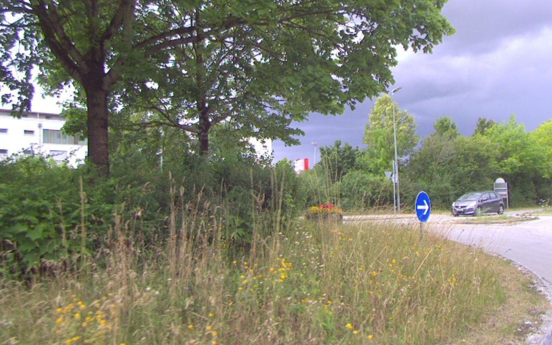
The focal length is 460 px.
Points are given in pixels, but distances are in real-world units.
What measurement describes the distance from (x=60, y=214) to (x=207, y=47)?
2.29m

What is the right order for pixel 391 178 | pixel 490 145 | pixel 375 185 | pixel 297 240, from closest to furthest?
pixel 297 240, pixel 391 178, pixel 375 185, pixel 490 145

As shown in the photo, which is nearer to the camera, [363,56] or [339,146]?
[363,56]

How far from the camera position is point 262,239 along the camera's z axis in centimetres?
738

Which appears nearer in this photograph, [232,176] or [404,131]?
[232,176]

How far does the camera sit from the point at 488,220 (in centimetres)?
1849

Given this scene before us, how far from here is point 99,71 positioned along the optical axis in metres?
6.29

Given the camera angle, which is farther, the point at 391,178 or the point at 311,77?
the point at 391,178

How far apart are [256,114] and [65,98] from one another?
5340mm

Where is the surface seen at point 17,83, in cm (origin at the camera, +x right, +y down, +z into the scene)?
(-441, -147, 783)

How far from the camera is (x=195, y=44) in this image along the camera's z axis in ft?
16.5

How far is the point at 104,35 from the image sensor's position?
17.9 ft

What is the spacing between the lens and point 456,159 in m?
35.5

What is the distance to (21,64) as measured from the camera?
803cm

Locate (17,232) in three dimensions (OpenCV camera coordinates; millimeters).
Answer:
(-2535, 560, 4528)

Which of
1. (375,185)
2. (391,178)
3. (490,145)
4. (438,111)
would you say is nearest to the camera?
(391,178)

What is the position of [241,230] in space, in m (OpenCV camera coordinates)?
(-0.50, 0.81, 6.72)

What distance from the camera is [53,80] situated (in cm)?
1056

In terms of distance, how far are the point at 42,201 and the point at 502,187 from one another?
3926 cm

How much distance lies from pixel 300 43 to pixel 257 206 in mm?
3311

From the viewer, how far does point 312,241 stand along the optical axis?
7.53 m

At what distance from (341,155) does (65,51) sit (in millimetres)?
29485

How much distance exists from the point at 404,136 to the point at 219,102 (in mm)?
24449
